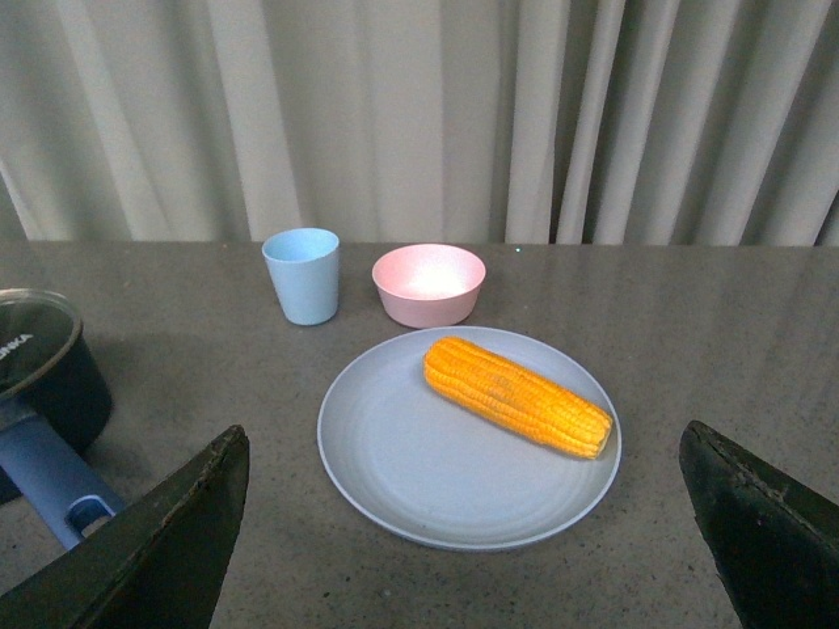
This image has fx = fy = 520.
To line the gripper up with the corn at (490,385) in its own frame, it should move 4.6 centimetres right and 17.4 centimetres down.
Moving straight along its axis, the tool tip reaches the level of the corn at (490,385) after 24.6 centimetres.
